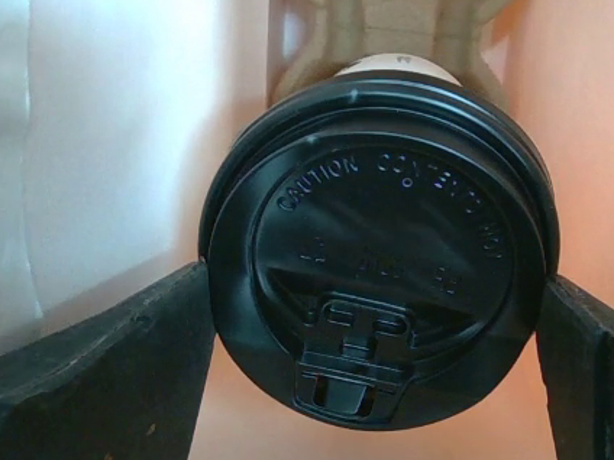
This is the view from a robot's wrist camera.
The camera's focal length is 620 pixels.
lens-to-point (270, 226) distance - 134 mm
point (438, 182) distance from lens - 121 mm
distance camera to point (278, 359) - 148 mm
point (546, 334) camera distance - 126 mm
